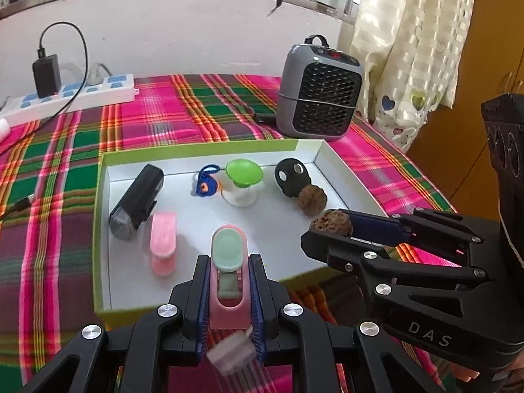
Query: How broad is the pink clip at <164, 222>?
Result: 17 millimeters
Query: Distance between the tray at <126, 287> and the pink clip at <164, 222> please
Result: 55 millimeters
